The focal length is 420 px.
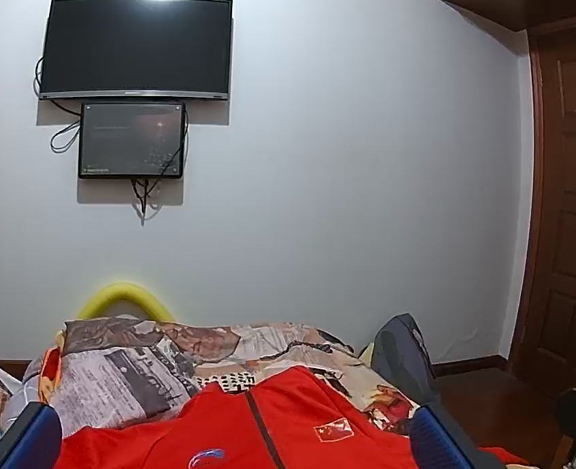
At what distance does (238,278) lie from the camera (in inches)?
64.90

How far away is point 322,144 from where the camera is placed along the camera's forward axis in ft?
5.72

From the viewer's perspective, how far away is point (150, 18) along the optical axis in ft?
4.61

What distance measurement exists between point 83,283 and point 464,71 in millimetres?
2135

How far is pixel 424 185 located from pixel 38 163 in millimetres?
1697

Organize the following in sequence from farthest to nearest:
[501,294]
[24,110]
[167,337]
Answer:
[501,294] → [24,110] → [167,337]

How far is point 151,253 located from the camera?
152.2cm

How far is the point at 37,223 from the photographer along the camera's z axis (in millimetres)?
1356

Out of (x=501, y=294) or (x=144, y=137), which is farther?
(x=501, y=294)

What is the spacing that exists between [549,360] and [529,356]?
16.0cm

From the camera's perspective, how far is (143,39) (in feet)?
4.61

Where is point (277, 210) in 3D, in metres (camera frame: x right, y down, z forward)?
(-0.042, -0.096, 1.690)

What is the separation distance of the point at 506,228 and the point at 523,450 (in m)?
1.21

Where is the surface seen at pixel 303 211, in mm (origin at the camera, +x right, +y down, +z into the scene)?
(64, -95, 1729)

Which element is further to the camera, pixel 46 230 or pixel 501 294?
pixel 501 294

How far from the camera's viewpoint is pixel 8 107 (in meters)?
1.29

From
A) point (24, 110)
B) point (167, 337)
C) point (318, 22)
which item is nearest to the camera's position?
point (167, 337)

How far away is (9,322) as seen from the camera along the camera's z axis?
1.32 meters

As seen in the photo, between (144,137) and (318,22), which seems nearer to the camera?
(144,137)

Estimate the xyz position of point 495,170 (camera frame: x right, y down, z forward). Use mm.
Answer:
(1176, -390, 2130)

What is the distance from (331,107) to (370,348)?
3.569 feet

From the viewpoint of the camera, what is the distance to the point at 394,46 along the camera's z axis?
6.073 feet

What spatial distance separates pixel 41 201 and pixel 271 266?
3.108 ft
